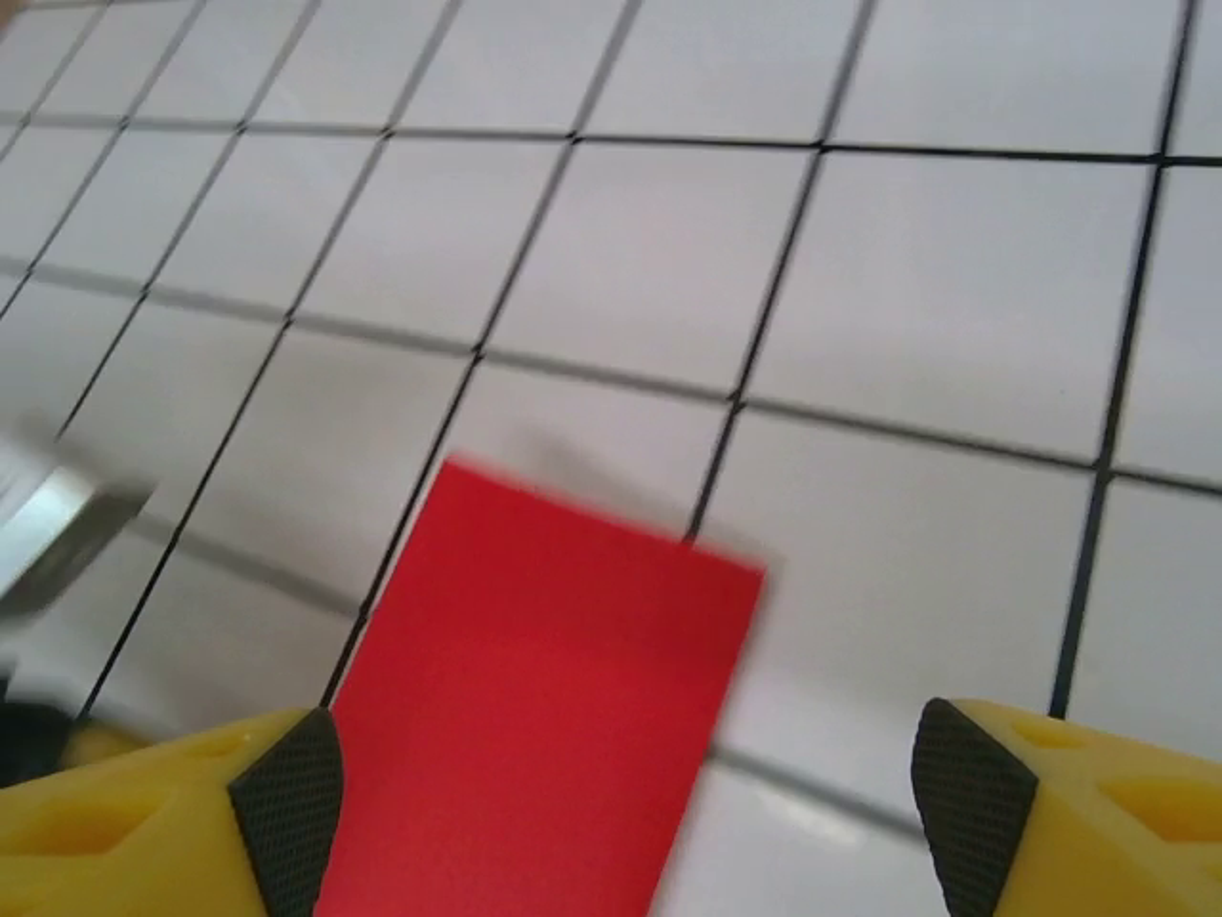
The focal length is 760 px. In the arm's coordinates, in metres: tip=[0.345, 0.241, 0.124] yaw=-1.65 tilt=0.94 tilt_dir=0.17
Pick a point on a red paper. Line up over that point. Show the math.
Red paper: at (531, 692)
Spot straight below the gripper: (774, 781)
Gap right in the image ≈ -0.066 m
Gap up in the image ≈ 0.026 m
Image right, in the arm's axes = (cos(yaw), sin(yaw)) = (cos(-1.65), sin(-1.65)) = (-0.079, -0.997)
Image up, in the arm's axes = (-sin(yaw), cos(yaw)) = (0.997, -0.079)
Move = gap right · image right + gap up · image up = -0.066 · (-0.079, -0.997) + 0.026 · (0.997, -0.079) = (0.031, 0.064) m
New position = tip + move = (0.345, 0.241) + (0.031, 0.064) = (0.376, 0.305) m
Distance to move = √(0.031² + 0.064²) = 0.071 m
Lined up already (within 0.02 m)? 0.071 ≥ 0.02, so no
